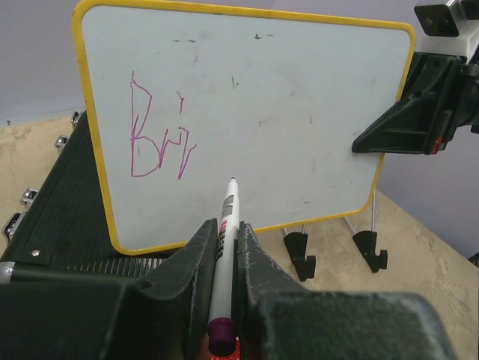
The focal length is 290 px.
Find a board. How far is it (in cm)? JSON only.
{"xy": [205, 94], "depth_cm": 23.4}
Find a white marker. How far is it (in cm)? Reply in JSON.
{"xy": [221, 334], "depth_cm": 8.1}
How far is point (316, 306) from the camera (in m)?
0.03
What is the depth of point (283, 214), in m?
0.32
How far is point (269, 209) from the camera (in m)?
0.31
